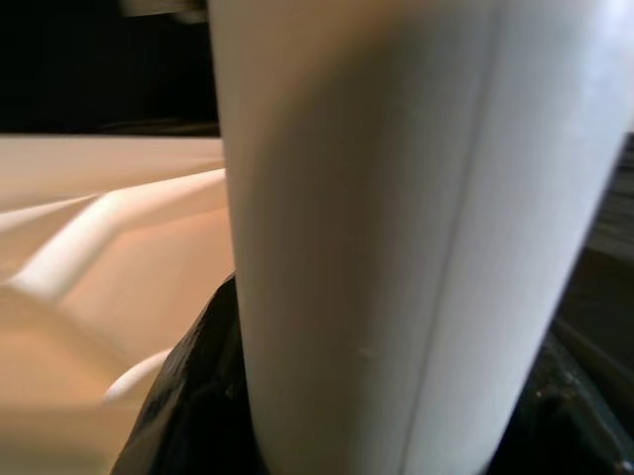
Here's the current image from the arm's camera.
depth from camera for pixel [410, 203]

4.9 cm

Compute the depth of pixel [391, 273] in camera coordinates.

5.2 cm

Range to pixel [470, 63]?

4.2 cm

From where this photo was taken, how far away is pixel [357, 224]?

5.0 cm

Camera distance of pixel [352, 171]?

4.8 cm

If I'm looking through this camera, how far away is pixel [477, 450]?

5.6 cm

